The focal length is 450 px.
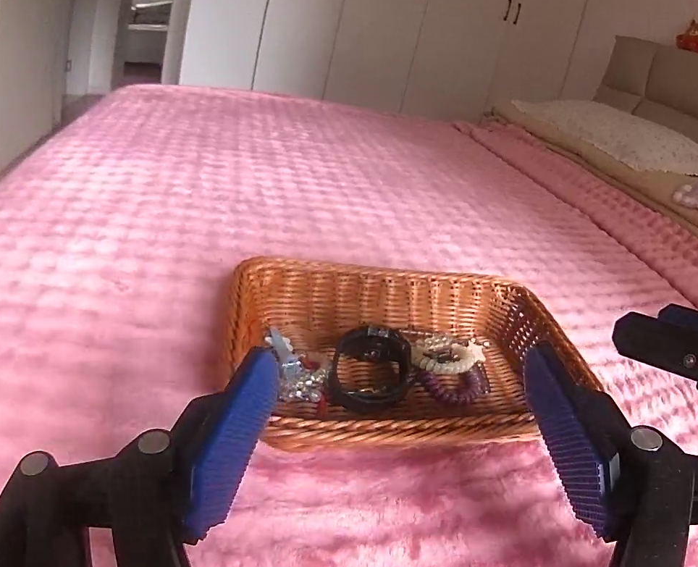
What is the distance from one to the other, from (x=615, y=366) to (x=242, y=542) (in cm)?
42.8

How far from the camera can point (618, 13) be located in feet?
5.61

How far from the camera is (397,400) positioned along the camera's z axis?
0.33m

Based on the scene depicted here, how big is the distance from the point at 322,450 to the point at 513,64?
238.8 cm

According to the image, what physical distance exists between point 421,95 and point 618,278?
5.766ft

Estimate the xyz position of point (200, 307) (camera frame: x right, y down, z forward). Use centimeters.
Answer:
(-14.0, 2.4, 40.3)

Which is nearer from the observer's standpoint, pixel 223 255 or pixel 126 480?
pixel 126 480

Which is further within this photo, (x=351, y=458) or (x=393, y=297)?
(x=393, y=297)

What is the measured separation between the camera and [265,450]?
29.3cm

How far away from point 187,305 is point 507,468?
310 mm

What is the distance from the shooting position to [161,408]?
11.74 inches

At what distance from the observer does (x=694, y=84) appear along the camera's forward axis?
3.969 feet

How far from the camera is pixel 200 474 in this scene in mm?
83

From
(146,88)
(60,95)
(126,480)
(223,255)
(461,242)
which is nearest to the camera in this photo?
(126,480)

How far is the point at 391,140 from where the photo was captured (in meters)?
1.07

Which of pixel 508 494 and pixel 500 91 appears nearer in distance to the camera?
pixel 508 494

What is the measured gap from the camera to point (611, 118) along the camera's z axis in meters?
1.20

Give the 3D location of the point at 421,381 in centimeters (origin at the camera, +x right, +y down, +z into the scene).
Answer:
(5.7, 8.0, 35.4)

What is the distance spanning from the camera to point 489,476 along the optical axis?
30.2cm

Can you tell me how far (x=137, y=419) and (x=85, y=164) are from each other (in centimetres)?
51.4

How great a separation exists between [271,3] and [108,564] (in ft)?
6.84

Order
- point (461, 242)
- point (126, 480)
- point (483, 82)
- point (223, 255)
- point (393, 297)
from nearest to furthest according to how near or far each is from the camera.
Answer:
point (126, 480), point (393, 297), point (223, 255), point (461, 242), point (483, 82)

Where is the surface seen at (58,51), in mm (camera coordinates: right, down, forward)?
(-2013, -1455, 2211)
